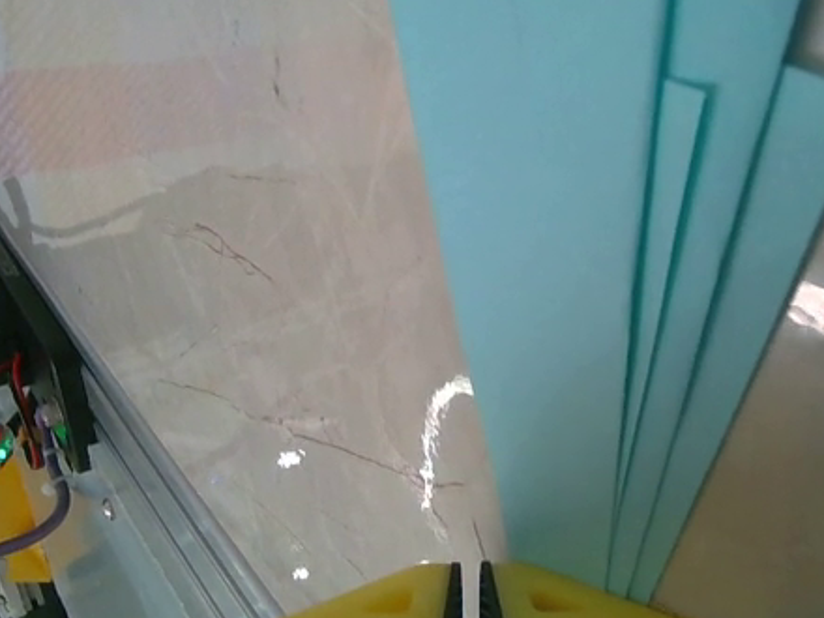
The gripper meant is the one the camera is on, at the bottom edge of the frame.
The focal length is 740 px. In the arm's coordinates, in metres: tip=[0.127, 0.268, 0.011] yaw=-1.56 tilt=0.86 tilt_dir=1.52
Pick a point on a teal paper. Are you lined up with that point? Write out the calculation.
Teal paper: pixel (817, 115)
Where the gripper would land if lowered vertically: (507, 577)
Offset right in the image ≈ 0.031 m
Offset up in the image ≈ 0.062 m
Image right, in the arm's axes = (cos(yaw), sin(yaw)) = (cos(-1.56), sin(-1.56)) = (0.011, -1.000)
Image up, in the arm's axes = (-sin(yaw), cos(yaw)) = (1.000, 0.011)
Move = offset right × image right + offset up × image up = 0.031 × (0.011, -1.000) + 0.062 × (1.000, 0.011) = (0.062, -0.030) m
Goal = tip + move = (0.127, 0.268) + (0.062, -0.030) = (0.189, 0.238) m
Distance to move = √(0.062² + (-0.030)²) = 0.069 m
Lined up (within 0.02 m)? 0.069 ≥ 0.02, so no
